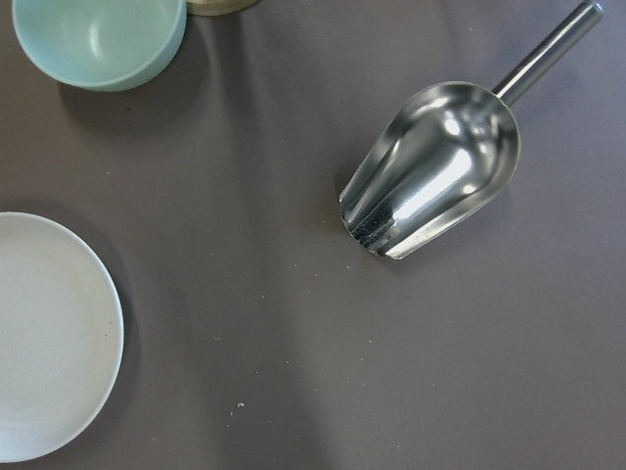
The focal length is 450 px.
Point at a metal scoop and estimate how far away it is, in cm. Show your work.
Pixel: (434, 177)
Edge pixels: (431, 86), (519, 156)
Span in pixels = √((519 − 431)² + (156 − 86)²) = 112 px
Actual span ≈ 8.3 cm
Distance from the camera = focal length × actual span ÷ span in pixels = 450 × 8.3 ÷ 112 = 33.3 cm
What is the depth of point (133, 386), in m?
0.381
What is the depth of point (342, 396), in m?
0.371
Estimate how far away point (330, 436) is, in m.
0.370
